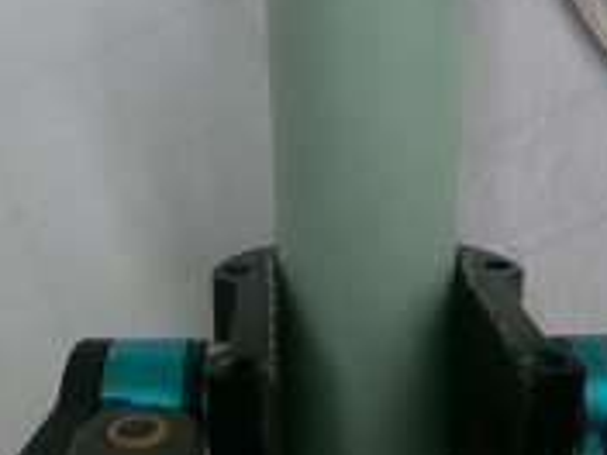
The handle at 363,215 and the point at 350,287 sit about 7 millimetres from each other.
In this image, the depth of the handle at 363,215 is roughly 73 millimetres.
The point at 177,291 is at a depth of 118 millimetres.
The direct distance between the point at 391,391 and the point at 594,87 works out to 72 millimetres.
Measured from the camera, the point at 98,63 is 121 millimetres away.
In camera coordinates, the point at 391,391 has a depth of 71 millimetres.
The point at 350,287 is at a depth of 73 millimetres.
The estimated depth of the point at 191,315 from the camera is 118 millimetres.
